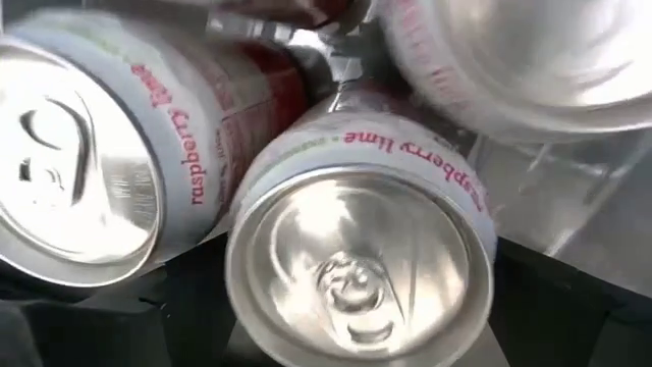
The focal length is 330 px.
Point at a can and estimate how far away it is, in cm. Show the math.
Location: (361, 253)
Edge pixels: (232, 229), (493, 229)
Apparent size = 493 - 232 = 261 px
Actual size: about 5.8 cm
Distance from the camera = focal length * actual size / apparent size = 330 * 5.8 / 261 = 7.3 cm
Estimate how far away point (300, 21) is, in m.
0.17
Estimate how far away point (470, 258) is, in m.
0.07
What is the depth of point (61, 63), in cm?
7.1
